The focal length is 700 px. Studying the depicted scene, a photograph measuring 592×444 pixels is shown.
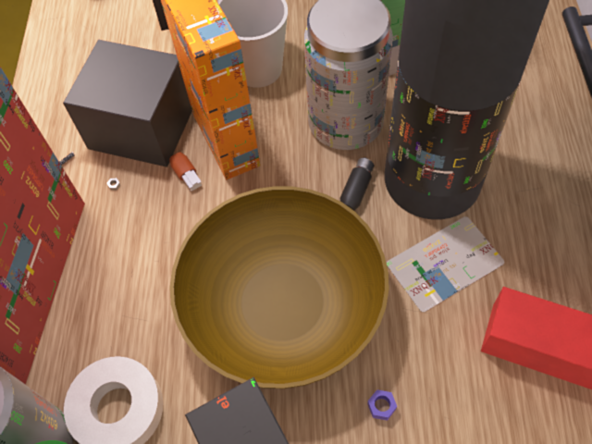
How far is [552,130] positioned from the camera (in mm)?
652

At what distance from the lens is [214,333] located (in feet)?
1.82

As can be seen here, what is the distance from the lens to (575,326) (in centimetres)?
52.0

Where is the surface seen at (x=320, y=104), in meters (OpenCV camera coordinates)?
(0.021, -0.101, 0.601)

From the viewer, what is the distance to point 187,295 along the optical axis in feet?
1.83

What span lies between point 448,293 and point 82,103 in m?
0.35

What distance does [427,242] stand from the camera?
0.60 metres

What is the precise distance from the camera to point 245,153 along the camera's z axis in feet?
2.03

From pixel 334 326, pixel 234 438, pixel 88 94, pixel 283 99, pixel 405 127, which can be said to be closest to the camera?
pixel 234 438

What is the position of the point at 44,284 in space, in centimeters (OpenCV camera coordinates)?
(-20.6, 5.1, 57.3)

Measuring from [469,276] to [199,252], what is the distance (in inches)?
8.89

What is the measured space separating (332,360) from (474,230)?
176 millimetres

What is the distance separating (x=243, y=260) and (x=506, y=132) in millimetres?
274

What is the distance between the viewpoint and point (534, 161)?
2.089 ft

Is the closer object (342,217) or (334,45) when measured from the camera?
(334,45)

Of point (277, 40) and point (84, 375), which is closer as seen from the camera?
point (84, 375)

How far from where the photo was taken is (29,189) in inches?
20.89
